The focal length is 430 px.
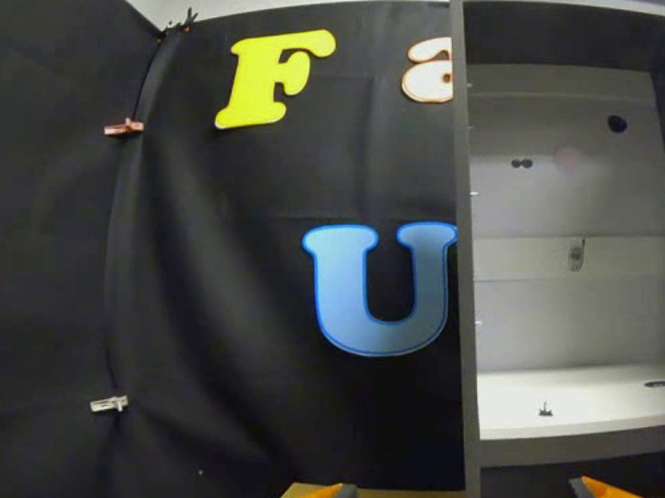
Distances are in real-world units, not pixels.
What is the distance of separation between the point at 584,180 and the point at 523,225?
0.142m

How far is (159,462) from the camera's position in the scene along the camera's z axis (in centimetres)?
86.6

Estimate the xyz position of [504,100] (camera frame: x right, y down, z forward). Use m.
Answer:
(0.279, -0.302, 0.658)

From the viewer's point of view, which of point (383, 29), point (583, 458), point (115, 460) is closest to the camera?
point (583, 458)

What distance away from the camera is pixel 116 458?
785 millimetres

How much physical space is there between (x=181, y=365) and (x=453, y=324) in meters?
0.616

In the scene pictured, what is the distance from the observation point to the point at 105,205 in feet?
3.013

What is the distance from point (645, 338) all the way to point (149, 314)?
101.4 cm

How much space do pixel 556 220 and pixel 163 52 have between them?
3.765 ft

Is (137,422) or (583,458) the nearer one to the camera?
(583,458)

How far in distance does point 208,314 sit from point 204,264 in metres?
0.122

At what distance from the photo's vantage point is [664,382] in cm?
40.2

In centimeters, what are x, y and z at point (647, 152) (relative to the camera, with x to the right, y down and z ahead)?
(52.4, -21.0, 57.3)

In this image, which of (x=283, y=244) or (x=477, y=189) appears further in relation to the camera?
(x=283, y=244)

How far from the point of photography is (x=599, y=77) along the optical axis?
0.609m

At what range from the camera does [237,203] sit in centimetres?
92.6

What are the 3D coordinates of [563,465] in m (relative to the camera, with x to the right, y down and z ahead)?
(0.352, 0.402, 0.531)

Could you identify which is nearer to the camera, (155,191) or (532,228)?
(532,228)

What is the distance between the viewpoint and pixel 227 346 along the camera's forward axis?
88.1cm

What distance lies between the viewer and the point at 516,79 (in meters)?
0.655

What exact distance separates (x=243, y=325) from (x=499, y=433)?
2.094ft

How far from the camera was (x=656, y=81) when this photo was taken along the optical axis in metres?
0.556

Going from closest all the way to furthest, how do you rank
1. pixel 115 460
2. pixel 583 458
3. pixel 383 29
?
pixel 583 458 → pixel 115 460 → pixel 383 29
